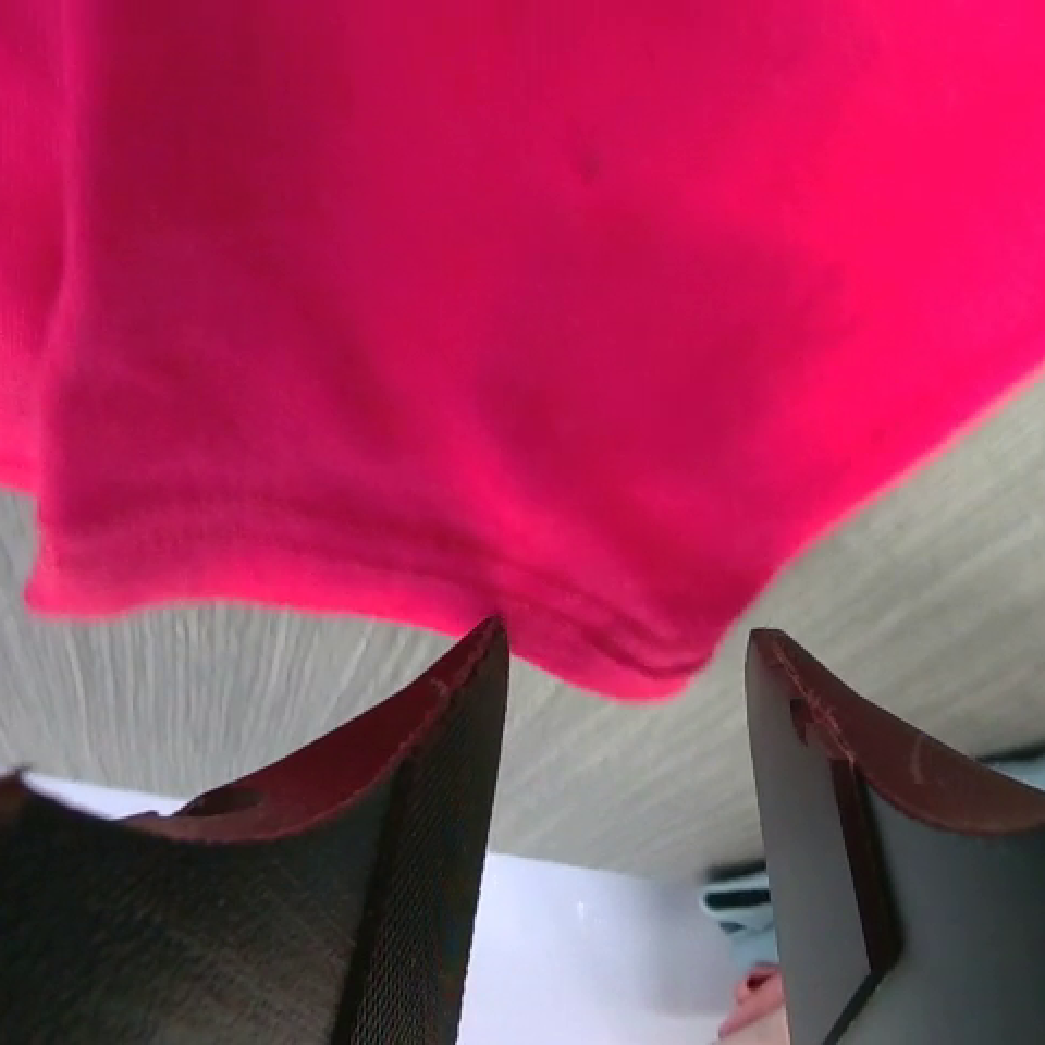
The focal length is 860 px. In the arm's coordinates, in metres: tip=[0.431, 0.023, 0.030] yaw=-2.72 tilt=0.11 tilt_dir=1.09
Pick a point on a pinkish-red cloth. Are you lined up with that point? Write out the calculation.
Pinkish-red cloth: pixel (445, 314)
Spot straight below the gripper: (636, 607)
Gap right in the image ≈ -0.024 m
Gap up in the image ≈ 0.061 m
Image right, in the arm's axes = (cos(yaw), sin(yaw)) = (cos(-2.72), sin(-2.72)) = (-0.912, -0.409)
Image up, in the arm's axes = (-sin(yaw), cos(yaw)) = (0.409, -0.912)
Move = gap right × image right + gap up × image up = -0.024 × (-0.912, -0.409) + 0.061 × (0.409, -0.912) = (0.047, -0.046) m
Target = tip + move = (0.431, 0.023) + (0.047, -0.046) = (0.478, -0.023) m
Length of the move = √(0.047² + (-0.046)²) = 0.066 m
Lined up (within 0.02 m)? 0.066 ≥ 0.02, so no
